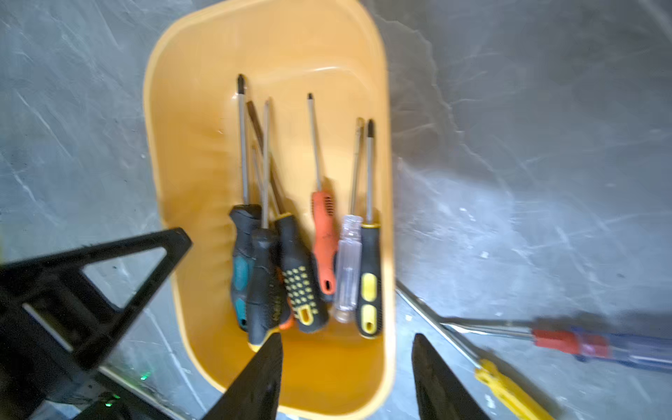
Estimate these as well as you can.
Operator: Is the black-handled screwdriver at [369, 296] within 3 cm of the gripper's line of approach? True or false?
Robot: false
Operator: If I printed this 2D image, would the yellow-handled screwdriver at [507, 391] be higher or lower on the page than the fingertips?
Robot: In the 2D image, the yellow-handled screwdriver at [507, 391] appears lower than the fingertips.
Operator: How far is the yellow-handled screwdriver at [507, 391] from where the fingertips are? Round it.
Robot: I estimate 7 in.
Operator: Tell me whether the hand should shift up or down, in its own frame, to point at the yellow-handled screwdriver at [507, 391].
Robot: Shift down.
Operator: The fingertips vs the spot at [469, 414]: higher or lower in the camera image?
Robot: In the camera image, the fingertips appear higher than the spot at [469, 414].
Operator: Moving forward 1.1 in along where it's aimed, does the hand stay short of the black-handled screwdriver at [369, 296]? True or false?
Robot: true
